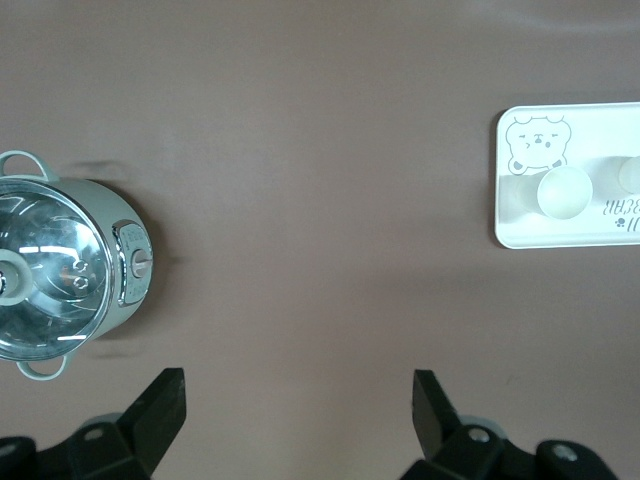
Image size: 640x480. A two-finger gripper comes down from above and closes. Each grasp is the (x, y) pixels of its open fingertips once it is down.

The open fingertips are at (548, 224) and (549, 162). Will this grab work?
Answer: Yes

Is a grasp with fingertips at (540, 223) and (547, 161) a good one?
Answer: Yes

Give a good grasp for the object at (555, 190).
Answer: [[549, 224], [554, 161]]

